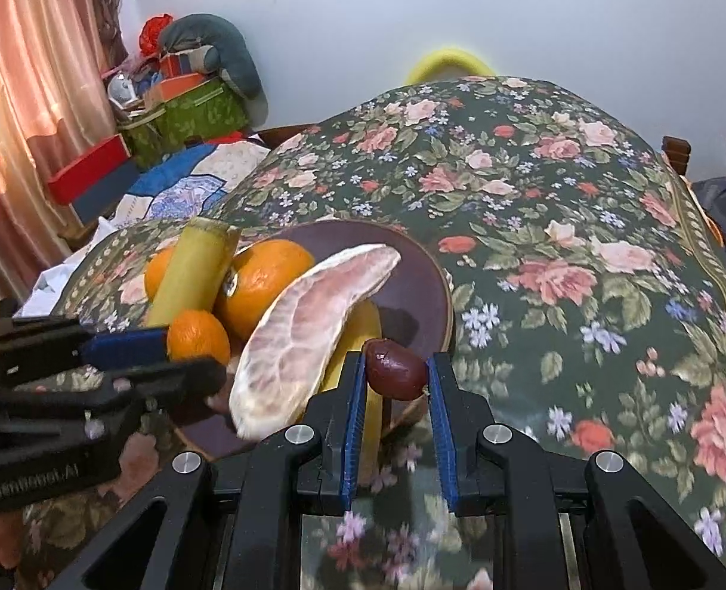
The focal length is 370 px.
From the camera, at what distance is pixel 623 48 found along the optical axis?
0.81 m

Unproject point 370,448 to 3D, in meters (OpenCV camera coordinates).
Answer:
(0.002, 0.058, 0.132)

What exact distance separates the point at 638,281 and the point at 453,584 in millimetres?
218

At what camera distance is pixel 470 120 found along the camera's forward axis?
45.3 centimetres

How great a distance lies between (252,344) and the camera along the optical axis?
0.16m

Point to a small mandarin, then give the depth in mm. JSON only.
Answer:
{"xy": [197, 336], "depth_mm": 154}

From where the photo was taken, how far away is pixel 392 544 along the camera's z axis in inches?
5.08

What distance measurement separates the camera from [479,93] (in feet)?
1.57

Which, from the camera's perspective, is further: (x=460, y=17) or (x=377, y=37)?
(x=377, y=37)

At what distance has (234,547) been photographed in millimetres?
46

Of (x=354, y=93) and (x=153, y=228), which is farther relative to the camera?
(x=354, y=93)

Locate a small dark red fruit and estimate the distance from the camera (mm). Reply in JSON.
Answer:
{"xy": [394, 370], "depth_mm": 114}

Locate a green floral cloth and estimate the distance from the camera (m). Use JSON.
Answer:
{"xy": [582, 249], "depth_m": 0.252}

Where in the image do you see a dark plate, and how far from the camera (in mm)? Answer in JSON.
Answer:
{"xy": [421, 267], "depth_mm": 227}

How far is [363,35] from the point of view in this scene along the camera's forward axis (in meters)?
1.17

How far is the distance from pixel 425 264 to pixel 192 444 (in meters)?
0.17

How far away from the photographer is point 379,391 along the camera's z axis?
0.12 m

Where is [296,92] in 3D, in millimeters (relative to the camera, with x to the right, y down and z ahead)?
(-315, -899, 1458)

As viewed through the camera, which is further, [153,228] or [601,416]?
[153,228]

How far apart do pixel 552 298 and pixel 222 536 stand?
0.21m

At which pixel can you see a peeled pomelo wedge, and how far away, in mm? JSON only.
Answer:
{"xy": [308, 333], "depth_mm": 155}

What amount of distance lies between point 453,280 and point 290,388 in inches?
5.43
